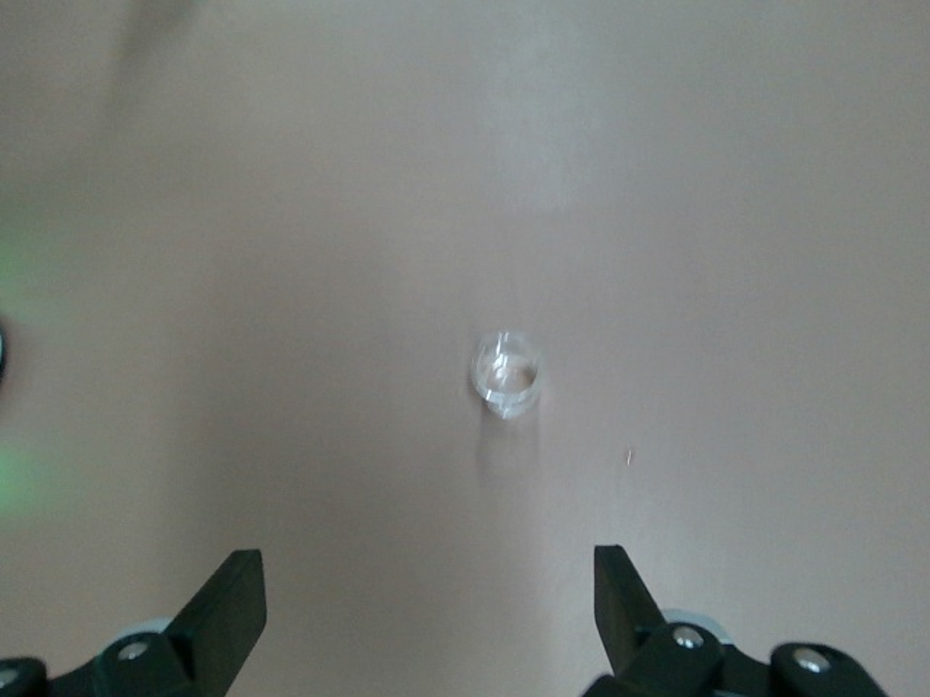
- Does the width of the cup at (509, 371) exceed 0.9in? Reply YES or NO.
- YES
